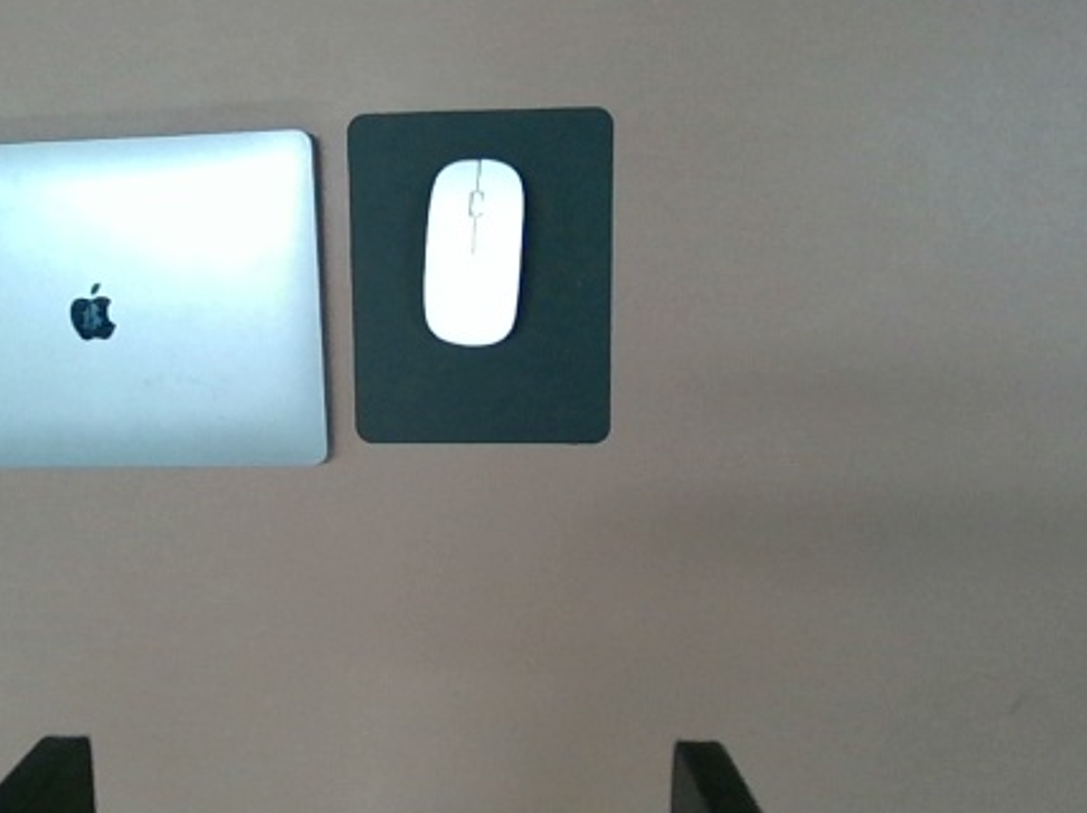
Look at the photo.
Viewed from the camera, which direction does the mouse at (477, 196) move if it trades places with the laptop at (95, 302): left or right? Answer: left
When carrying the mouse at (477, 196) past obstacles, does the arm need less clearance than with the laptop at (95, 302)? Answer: yes
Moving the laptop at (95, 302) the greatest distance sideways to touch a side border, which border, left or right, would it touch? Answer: right
